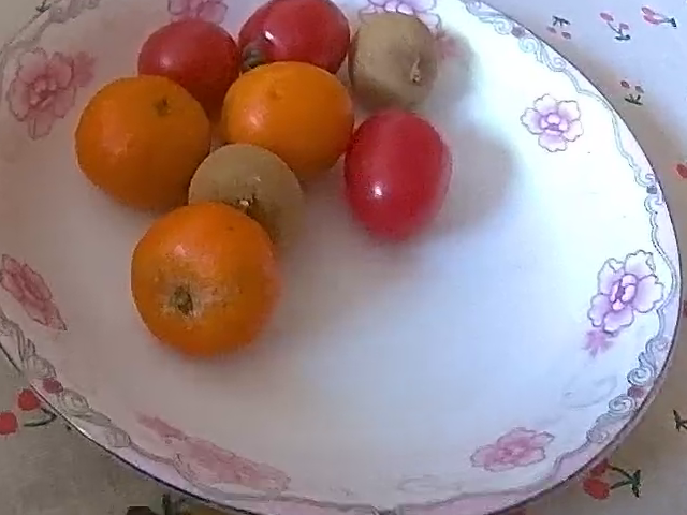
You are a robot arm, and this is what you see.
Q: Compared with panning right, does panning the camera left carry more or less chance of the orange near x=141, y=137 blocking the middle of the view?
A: more
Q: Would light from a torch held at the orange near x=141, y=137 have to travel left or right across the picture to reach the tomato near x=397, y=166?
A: right
